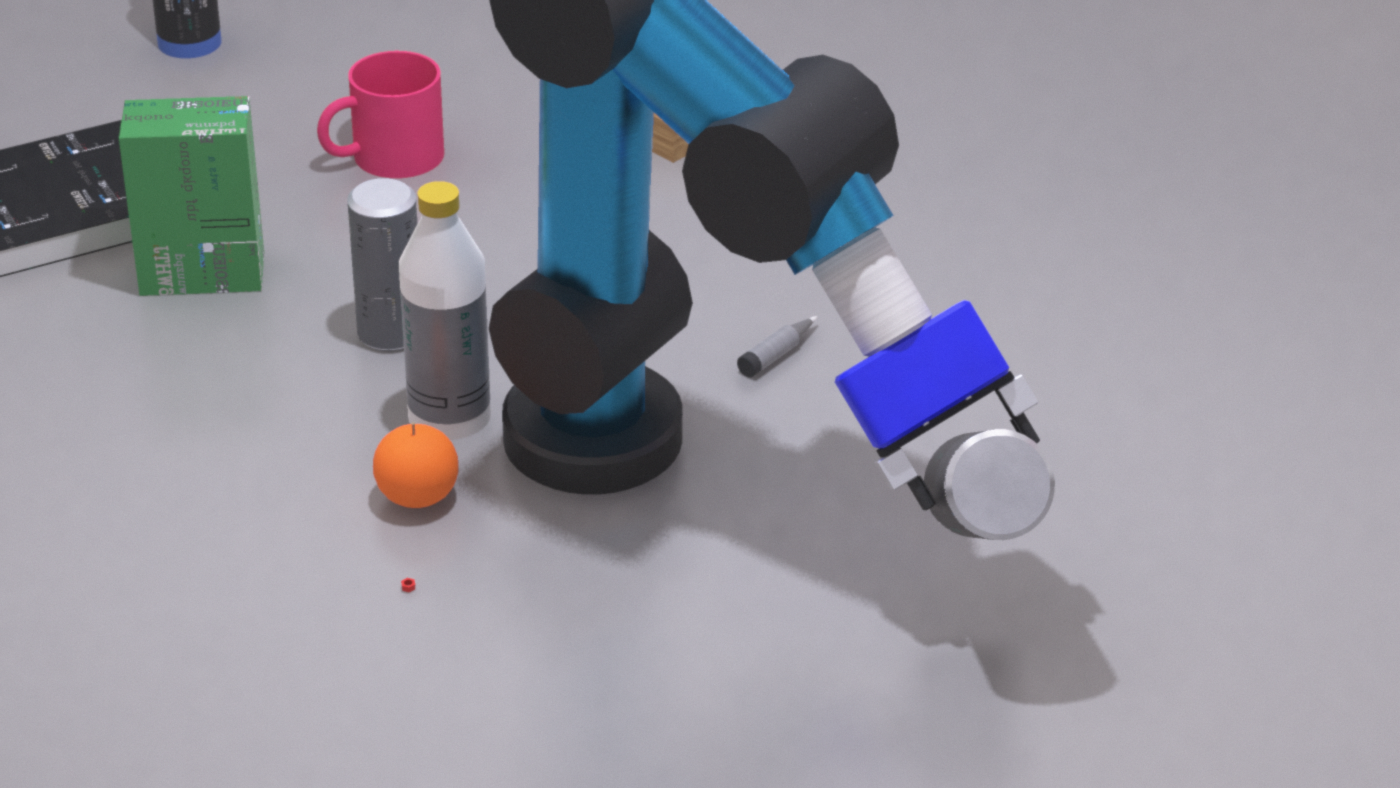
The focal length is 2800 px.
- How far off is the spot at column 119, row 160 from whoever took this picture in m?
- ~2.40 meters
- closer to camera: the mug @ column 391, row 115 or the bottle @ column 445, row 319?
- The bottle
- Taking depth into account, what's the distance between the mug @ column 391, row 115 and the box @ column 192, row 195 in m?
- ~0.23 meters
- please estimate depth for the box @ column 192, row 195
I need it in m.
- ~2.23 meters
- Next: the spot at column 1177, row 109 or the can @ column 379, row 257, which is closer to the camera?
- The can @ column 379, row 257
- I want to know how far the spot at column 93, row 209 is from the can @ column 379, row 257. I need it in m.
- ~0.31 meters
